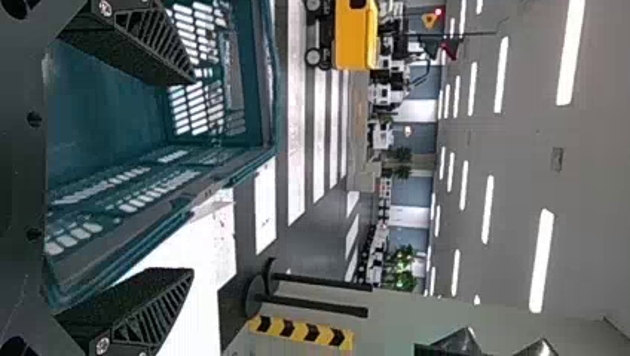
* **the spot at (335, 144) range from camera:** 515 cm
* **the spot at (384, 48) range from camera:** 828 cm
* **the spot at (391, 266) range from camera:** 1067 cm
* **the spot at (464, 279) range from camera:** 726 cm
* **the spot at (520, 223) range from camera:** 430 cm
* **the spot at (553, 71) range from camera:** 366 cm
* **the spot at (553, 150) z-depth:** 351 cm
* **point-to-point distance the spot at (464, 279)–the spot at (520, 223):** 347 cm
